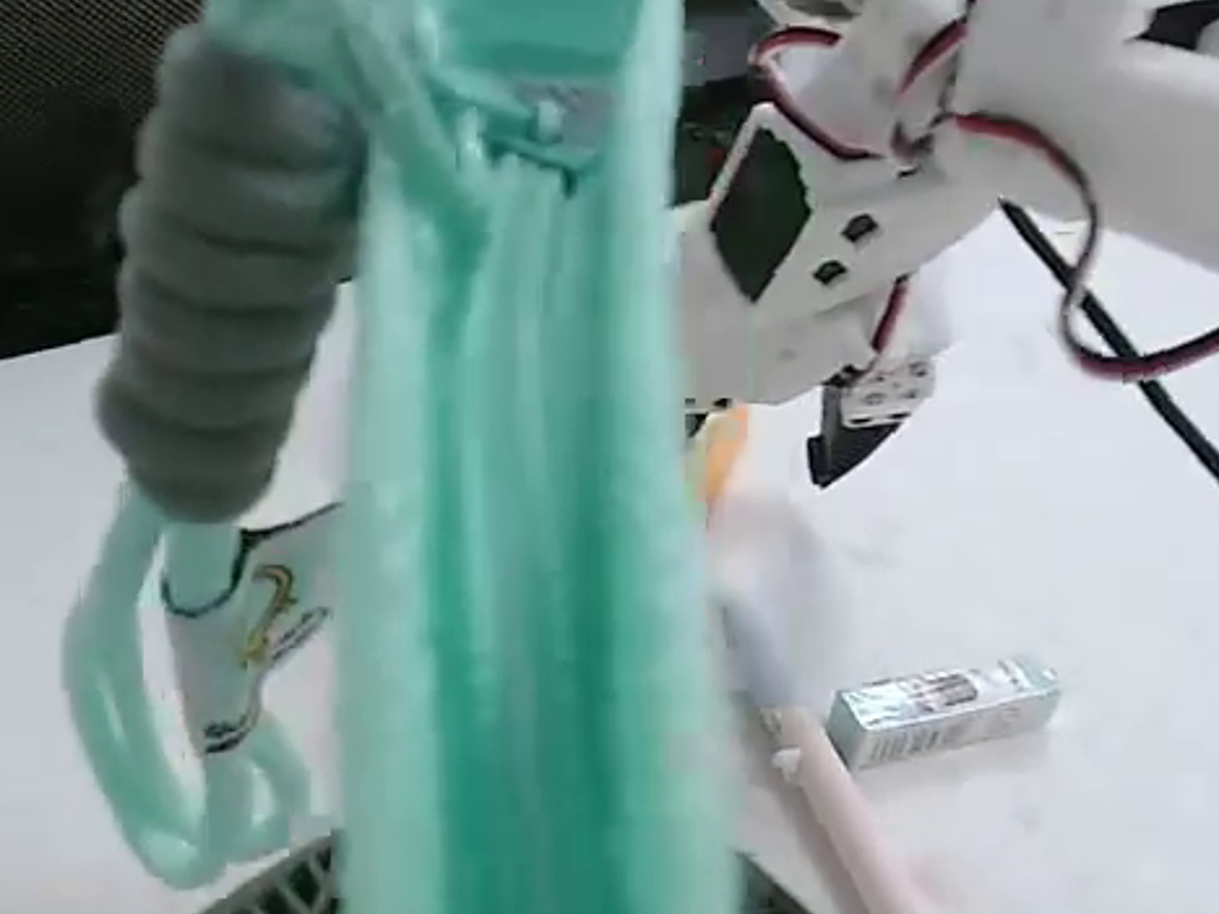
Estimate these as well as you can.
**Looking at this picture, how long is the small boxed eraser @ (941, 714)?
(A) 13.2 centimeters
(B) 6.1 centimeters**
B

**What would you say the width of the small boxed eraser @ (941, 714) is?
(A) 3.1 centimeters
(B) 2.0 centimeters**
B

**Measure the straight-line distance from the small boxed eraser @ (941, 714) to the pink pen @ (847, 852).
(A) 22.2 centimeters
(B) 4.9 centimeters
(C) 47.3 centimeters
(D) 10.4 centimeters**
B

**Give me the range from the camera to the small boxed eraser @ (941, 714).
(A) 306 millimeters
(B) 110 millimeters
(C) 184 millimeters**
A

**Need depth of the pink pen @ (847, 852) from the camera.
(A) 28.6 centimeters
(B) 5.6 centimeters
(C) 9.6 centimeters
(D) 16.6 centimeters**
A

